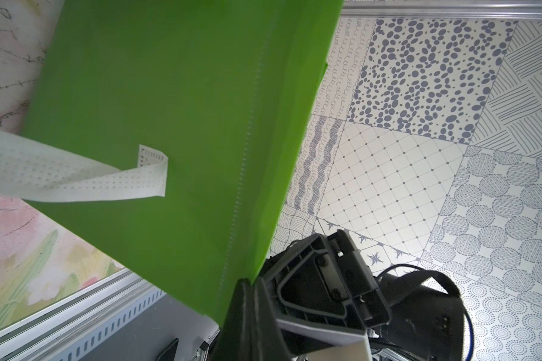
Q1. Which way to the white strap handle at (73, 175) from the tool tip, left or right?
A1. Left

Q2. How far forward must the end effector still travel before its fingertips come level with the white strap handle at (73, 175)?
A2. Around 0.023 m

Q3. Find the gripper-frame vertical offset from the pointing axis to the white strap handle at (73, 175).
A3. Up 0.045 m

